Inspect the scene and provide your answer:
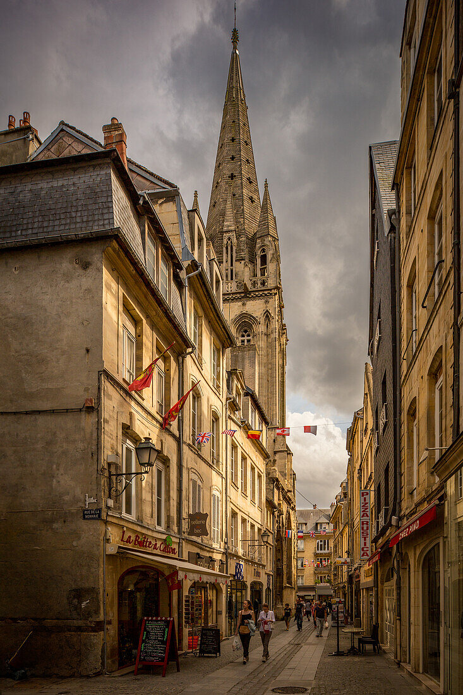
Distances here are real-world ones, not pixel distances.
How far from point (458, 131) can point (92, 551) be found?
10032 millimetres

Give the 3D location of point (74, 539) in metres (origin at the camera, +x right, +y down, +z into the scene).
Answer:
(-3.13, 3.83, 13.27)

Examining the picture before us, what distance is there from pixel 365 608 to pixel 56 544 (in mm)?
20961

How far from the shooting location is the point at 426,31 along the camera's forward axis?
12.9 m

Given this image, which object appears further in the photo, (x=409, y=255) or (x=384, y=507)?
(x=384, y=507)

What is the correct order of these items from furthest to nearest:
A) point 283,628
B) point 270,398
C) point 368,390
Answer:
1. point 270,398
2. point 283,628
3. point 368,390

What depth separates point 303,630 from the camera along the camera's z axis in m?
39.4

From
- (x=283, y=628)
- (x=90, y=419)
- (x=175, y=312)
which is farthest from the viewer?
(x=283, y=628)

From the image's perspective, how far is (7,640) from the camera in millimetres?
12844

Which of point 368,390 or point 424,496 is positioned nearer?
point 424,496

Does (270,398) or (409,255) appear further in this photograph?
(270,398)

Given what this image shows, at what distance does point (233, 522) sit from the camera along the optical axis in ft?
107

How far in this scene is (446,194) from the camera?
1108 centimetres

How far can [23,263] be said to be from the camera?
15.0m

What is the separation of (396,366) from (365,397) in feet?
65.3

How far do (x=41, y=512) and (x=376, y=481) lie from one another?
14709 mm

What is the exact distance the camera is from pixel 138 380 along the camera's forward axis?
15594 millimetres

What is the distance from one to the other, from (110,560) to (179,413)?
24.1 feet

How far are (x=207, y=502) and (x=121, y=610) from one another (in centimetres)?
994

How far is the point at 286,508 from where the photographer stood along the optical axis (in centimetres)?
6391

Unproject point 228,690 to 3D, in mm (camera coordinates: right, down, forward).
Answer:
(-59, 6404, 12438)

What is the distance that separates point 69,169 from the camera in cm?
1577

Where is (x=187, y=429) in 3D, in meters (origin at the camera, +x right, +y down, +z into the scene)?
(-1.42, 2.67, 21.77)
